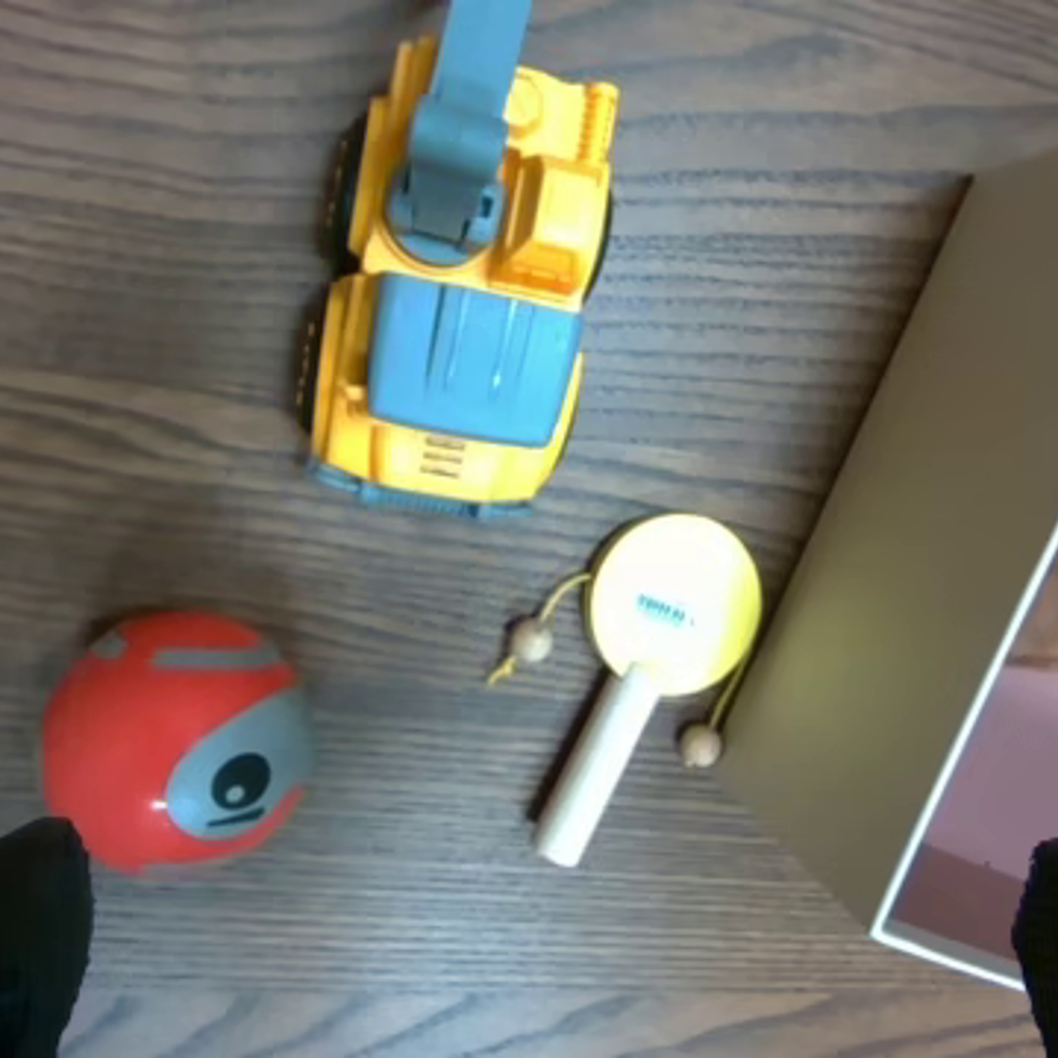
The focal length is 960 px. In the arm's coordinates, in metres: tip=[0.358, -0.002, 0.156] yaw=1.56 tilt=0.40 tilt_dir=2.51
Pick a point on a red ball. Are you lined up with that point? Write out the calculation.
Red ball: pixel (180, 736)
Spot straight below the gripper: (410, 577)
Offset right in the image ≈ -0.051 m
Offset up in the image ≈ -0.021 m
Image right, in the arm's axes = (cos(yaw), sin(yaw)) = (cos(1.56), sin(1.56)) = (0.011, 1.000)
Image up, in the arm's axes = (-sin(yaw), cos(yaw)) = (-1.000, 0.011)
Move = offset right * image right + offset up * image up = -0.051 * (0.011, 1.000) + (-0.021) * (-1.000, 0.011) = (0.020, -0.051) m
New position = tip + move = (0.358, -0.002) + (0.020, -0.051) = (0.378, -0.053) m
Length of the move = sqrt(0.020^2 + (-0.051)^2) = 0.055 m
Lined up (within 0.02 m)? 0.055 >= 0.02, so no
